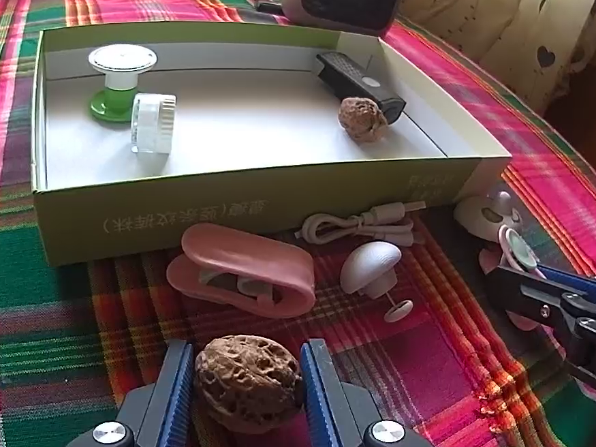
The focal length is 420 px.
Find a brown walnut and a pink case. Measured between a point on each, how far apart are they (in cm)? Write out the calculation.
Brown walnut: at (246, 384), depth: about 10.1 cm
Pink case: at (246, 275), depth: about 12.8 cm
Gap in the image plane: about 2.5 cm
Depth gap = 12.8 - 10.1 = 2.7 cm
Straight-line distance = sqrt(gap in the image plane^2 + depth gap^2) = sqrt(2.5^2 + 2.7^2) = 3.7 cm
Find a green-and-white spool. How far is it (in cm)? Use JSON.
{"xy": [120, 82], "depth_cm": 18.8}
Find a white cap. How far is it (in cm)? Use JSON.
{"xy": [153, 122], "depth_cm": 17.0}
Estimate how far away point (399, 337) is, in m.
0.151
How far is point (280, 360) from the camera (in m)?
0.108
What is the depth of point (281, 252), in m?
0.139
